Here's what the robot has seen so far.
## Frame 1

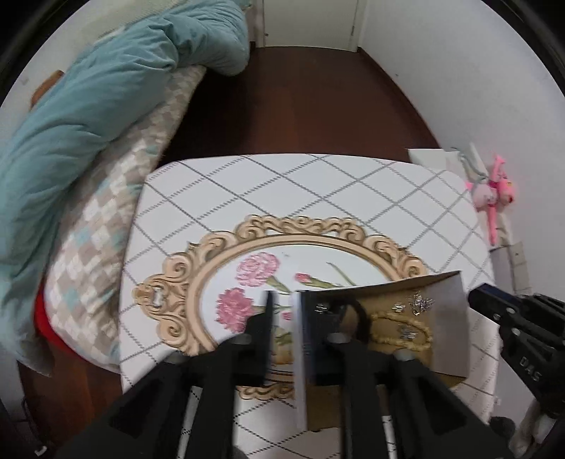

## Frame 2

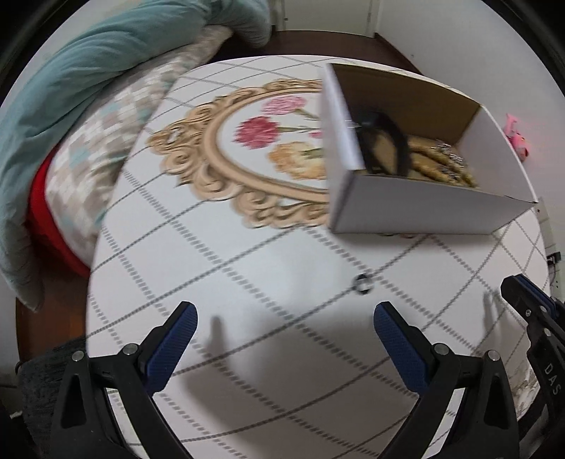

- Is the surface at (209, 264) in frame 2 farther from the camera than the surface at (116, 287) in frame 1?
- no
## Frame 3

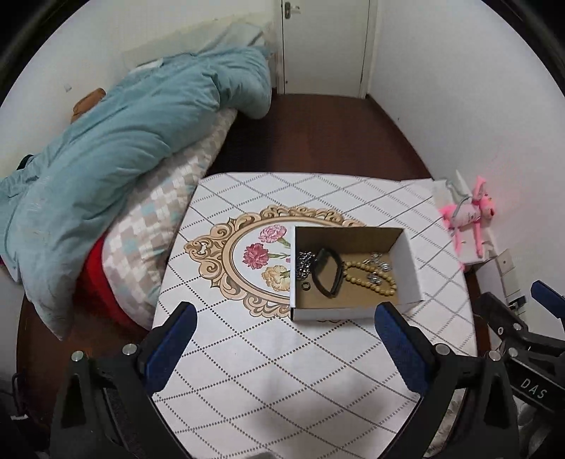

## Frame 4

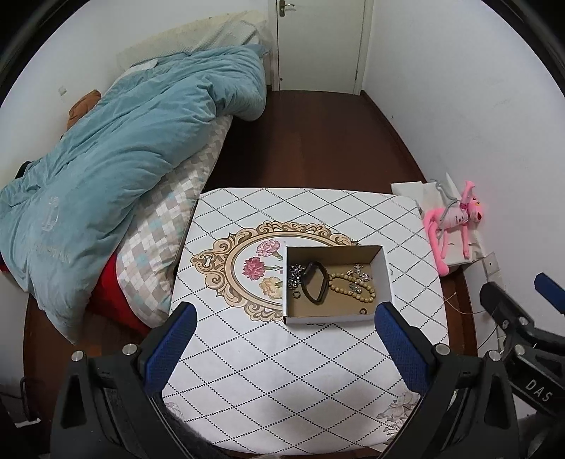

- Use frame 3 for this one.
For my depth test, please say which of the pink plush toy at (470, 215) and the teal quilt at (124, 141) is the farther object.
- the pink plush toy
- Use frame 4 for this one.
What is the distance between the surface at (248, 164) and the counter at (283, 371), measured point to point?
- approx. 1.161 m
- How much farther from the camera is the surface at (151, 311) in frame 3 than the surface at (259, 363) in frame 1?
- 0.270 m
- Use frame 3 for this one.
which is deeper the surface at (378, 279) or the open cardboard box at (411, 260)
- the surface at (378, 279)
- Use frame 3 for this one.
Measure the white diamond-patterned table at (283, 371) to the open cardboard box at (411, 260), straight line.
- approx. 0.241 m
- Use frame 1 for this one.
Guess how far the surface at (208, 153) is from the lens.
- approx. 0.869 m
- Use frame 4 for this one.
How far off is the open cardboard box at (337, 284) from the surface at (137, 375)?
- approx. 0.378 m
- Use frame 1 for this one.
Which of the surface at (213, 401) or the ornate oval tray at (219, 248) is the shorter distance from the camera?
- the surface at (213, 401)
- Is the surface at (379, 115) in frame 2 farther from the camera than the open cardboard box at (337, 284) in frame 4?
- no
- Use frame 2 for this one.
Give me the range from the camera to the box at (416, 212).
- approx. 0.117 m
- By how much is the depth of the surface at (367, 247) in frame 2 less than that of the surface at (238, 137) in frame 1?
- 0.757 m
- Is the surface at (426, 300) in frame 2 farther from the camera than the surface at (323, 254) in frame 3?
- no
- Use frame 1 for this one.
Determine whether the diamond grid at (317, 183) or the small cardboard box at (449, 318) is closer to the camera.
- the small cardboard box
